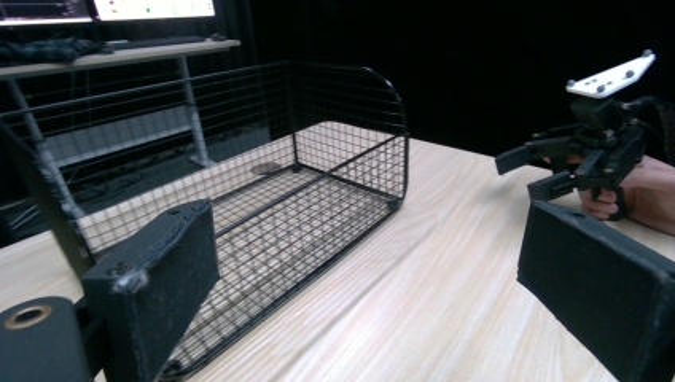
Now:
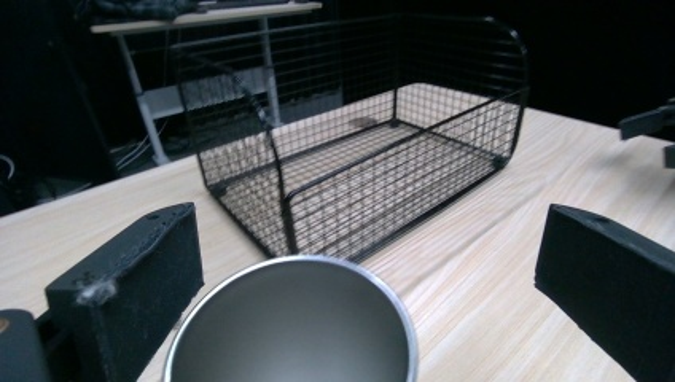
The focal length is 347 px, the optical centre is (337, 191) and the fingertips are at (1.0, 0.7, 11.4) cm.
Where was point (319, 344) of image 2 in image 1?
out of view
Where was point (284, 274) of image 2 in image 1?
out of view
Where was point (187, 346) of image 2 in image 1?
out of view
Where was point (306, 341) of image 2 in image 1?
out of view
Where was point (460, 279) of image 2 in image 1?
[343, 346]
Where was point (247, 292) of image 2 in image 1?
out of view
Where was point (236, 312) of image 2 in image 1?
out of view
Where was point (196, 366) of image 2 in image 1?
out of view
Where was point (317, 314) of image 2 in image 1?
out of view
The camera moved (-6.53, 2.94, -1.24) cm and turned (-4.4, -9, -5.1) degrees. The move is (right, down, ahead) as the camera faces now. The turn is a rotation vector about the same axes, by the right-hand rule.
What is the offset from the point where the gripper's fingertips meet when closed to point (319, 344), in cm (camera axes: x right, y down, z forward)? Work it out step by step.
In image 1: out of view, so can't triangulate
Depth by eye ≈ 16.2 cm
Right of the camera = (x − centre x) × depth / focal length = (319 − 337) × 16.2 / 347 = -0.8 cm
Down from the camera = (y − centre y) × depth / focal length = (344 − 191) × 16.2 / 347 = 7.1 cm
From the fingertips = (right, down, depth) − fingertips = (-0.8, 7.1, 16.2) − (1.0, 0.7, 11.4) = (-1.8, 6.4, 4.8) cm
Between the fingers? no
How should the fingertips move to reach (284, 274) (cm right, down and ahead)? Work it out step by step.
In image 1: out of view, so can't triangulate
Depth by eye ≈ 15.8 cm
Right of the camera = (x − centre x) × depth / focal length = (284 − 337) × 15.8 / 347 = -2.4 cm
Down from the camera = (y − centre y) × depth / focal length = (274 − 191) × 15.8 / 347 = 3.8 cm
From the fingertips = (right, down, depth) − fingertips = (-2.4, 3.8, 15.8) − (1.0, 0.7, 11.4) = (-3.4, 3.1, 4.4) cm
Between the fingers? no
